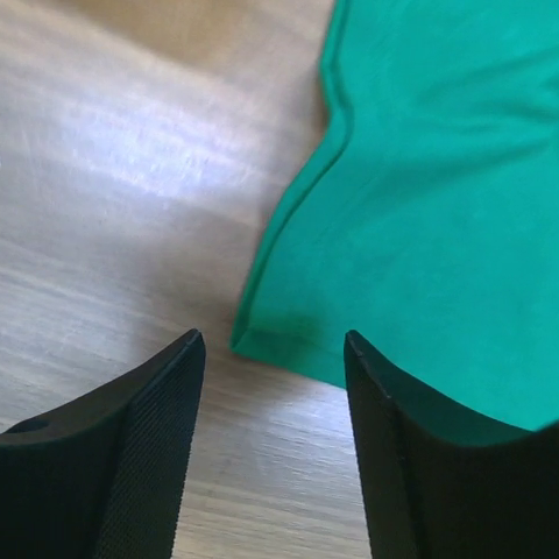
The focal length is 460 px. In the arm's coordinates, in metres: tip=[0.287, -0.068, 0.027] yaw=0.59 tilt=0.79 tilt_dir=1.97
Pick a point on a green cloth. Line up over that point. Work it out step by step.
Green cloth: at (469, 218)
Where the gripper would land: (265, 334)
Offset right in the image: about 0.077 m
Offset up in the image: about 0.041 m
Image right, in the arm's axes = (cos(yaw), sin(yaw)) = (cos(0.59), sin(0.59)) = (0.831, 0.556)
Image up, in the arm's axes = (-sin(yaw), cos(yaw)) = (-0.556, 0.831)
Move = offset right * image right + offset up * image up = 0.077 * (0.831, 0.556) + 0.041 * (-0.556, 0.831) = (0.041, 0.077) m
Goal = tip + move = (0.287, -0.068) + (0.041, 0.077) = (0.328, 0.009) m
Length of the move = sqrt(0.041^2 + 0.077^2) = 0.087 m
Lined up to begin with (within 0.02 m)? 0.087 >= 0.02, so no
